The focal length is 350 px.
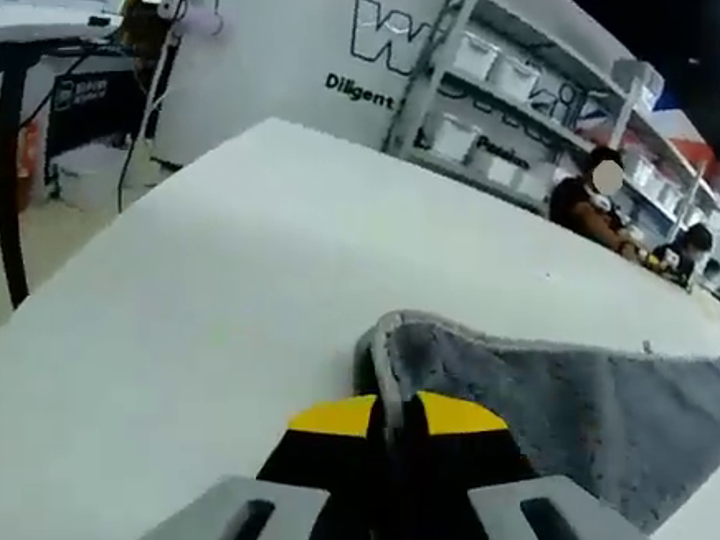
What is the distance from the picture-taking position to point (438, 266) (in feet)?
1.096

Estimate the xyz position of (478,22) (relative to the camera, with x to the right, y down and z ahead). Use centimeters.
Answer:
(84.7, -184.4, 202.5)

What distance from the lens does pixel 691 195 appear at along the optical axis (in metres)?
2.333

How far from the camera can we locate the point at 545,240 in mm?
695

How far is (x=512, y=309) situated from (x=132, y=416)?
30.5 centimetres

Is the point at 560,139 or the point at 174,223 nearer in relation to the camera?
the point at 174,223

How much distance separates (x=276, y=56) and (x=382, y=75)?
784mm

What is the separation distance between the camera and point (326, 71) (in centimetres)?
220.6

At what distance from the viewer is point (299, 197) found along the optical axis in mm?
371

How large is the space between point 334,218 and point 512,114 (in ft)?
9.061

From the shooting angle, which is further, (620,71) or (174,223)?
(620,71)

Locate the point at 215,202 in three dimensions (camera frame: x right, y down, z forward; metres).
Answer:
(-0.127, -0.057, 0.284)

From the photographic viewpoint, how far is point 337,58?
2.167 m

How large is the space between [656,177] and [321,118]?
3067 mm

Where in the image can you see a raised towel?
[585, 407]

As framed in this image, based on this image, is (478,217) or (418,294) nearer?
(418,294)

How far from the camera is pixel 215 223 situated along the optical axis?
0.252 meters

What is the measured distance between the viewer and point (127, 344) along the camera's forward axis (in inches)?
5.05
